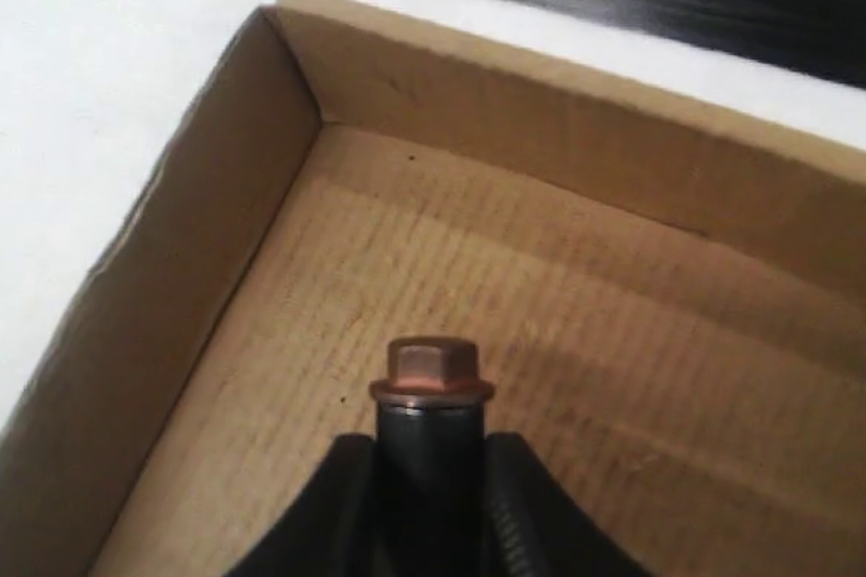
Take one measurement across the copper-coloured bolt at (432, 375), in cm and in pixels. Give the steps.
Real size ≈ 1.1 cm
Edge pixels: (432, 337), (432, 406)
Apparent size = 406 - 337 = 69 px
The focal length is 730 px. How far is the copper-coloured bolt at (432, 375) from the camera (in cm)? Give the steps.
Distance = focal length * real size / apparent size = 730 * 1.1 / 69 = 11.6 cm
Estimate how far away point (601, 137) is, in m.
0.140
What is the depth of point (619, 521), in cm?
14.8
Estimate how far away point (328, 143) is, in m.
0.181
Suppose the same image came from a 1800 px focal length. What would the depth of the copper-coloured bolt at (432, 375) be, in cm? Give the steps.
Distance = focal length * real size / apparent size = 1800 * 1.1 / 69 = 28.7 cm
